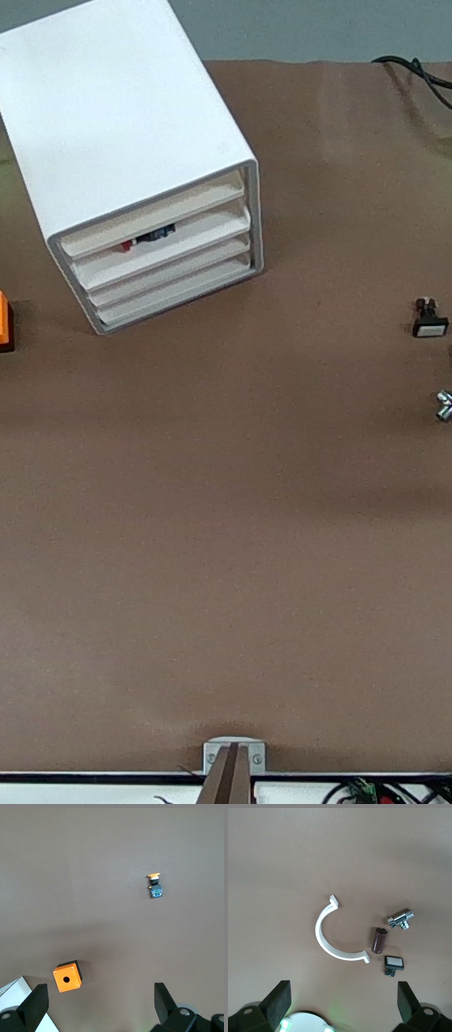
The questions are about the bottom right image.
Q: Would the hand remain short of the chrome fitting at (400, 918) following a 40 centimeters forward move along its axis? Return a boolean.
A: false
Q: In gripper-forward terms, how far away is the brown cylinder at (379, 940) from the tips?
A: 27.8 centimeters
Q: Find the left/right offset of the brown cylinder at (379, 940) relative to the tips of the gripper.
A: 6.9 centimeters right
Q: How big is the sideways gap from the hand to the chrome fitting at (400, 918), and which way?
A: 11.5 centimeters right
